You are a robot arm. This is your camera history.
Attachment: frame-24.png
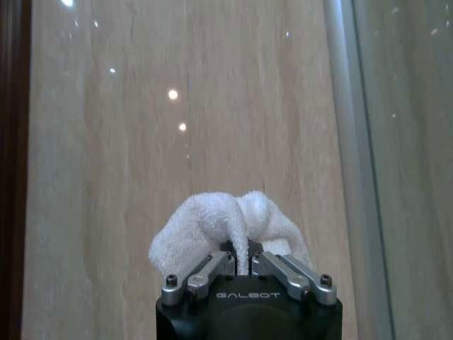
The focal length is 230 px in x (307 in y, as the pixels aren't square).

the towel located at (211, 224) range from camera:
7.9 inches.
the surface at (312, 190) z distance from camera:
14.0 inches.
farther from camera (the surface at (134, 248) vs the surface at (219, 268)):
The surface at (134, 248).
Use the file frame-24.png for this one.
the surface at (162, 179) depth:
13.6 inches.
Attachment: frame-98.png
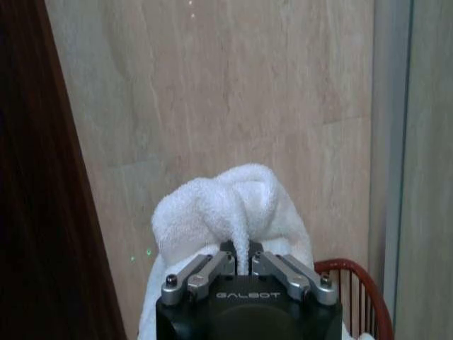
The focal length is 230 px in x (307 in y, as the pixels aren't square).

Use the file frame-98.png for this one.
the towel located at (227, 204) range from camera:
7.6 inches.
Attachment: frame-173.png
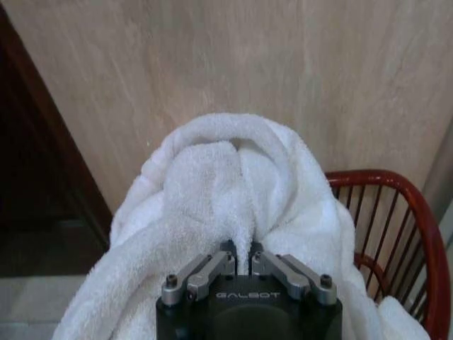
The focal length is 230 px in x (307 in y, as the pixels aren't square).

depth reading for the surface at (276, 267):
5.8 inches.
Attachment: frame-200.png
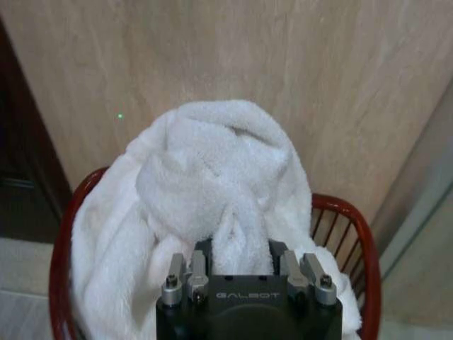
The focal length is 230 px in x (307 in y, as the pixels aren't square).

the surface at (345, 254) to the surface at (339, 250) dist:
0.4 inches.
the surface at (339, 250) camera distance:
14.2 inches.
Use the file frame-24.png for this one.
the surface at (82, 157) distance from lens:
13.3 inches.
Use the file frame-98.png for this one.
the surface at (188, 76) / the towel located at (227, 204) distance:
10.4 inches.
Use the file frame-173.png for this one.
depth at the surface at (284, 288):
5.2 inches.
